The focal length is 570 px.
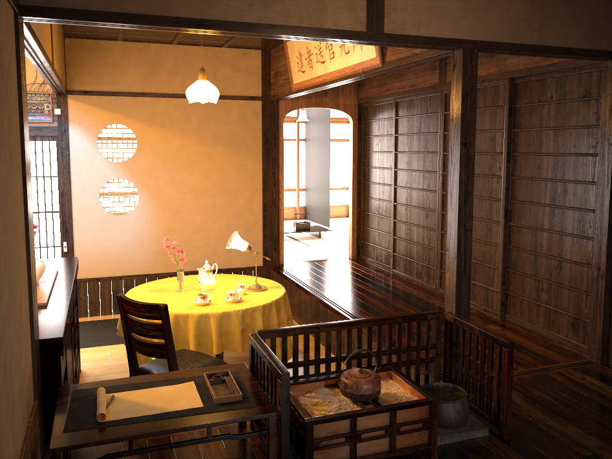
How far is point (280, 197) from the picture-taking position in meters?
7.03

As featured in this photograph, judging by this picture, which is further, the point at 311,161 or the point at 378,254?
the point at 311,161

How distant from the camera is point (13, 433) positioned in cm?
202

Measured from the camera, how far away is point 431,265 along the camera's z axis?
5.84m

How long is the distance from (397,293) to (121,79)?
3750 millimetres

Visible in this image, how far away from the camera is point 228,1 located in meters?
2.74

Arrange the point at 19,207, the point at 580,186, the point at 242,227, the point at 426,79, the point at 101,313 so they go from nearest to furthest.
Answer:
the point at 19,207
the point at 580,186
the point at 426,79
the point at 101,313
the point at 242,227

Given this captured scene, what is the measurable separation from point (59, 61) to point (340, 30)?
127 inches

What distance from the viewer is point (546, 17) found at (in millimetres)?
3368

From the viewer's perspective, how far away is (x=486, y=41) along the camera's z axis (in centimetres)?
324

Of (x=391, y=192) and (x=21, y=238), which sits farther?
(x=391, y=192)

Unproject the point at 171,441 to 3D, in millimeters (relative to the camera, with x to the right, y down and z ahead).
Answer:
(-661, 1044, 2859)

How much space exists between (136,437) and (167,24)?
1.81 metres

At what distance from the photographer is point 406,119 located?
20.1 ft

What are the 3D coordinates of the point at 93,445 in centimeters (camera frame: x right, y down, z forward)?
(-80, 81, 219)

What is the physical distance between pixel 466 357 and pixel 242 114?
4.44 metres

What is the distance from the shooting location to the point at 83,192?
20.5 ft

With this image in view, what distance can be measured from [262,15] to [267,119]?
13.3 feet

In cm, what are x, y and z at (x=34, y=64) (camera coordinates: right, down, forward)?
(-184, -112, 385)

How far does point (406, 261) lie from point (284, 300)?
2107mm

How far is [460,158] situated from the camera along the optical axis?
3285 mm

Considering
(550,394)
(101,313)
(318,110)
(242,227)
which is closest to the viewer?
(550,394)

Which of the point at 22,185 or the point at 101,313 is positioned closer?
the point at 22,185
